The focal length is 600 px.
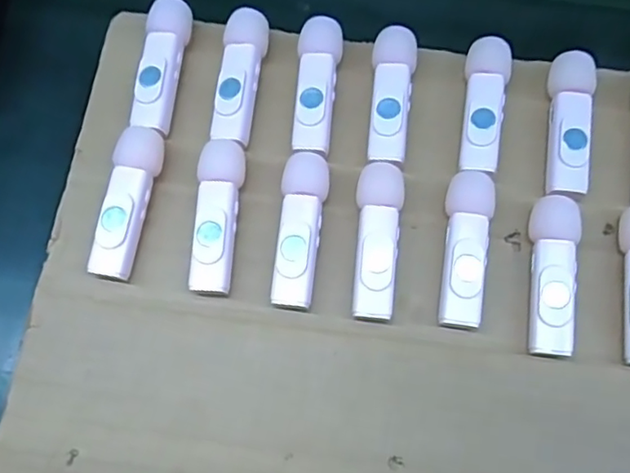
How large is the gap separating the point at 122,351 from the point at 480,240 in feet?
0.489

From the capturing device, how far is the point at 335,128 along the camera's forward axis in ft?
0.879

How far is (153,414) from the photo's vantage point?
0.229 metres

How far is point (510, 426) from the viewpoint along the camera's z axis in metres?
0.231

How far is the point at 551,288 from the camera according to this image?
232 millimetres

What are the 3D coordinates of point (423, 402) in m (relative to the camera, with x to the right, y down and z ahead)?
(0.042, 0.065, 0.233)

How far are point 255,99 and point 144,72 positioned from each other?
49 mm

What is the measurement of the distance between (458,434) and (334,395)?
4.9 centimetres

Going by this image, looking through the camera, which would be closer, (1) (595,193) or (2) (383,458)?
(2) (383,458)

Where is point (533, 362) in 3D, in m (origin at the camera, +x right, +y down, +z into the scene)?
(0.087, 0.050, 0.238)

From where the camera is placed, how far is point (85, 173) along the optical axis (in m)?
0.263

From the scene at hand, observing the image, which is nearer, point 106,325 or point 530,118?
point 106,325

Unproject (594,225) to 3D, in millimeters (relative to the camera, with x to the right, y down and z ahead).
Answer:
(120, -5, 257)

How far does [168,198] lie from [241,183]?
0.033m

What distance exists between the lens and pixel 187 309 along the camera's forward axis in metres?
0.243

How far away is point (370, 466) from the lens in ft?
0.738

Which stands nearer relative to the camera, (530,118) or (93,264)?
(93,264)

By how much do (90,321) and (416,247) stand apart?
0.452 feet

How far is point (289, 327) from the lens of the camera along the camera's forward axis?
241mm

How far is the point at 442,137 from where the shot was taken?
265mm

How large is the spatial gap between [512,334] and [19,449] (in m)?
0.196
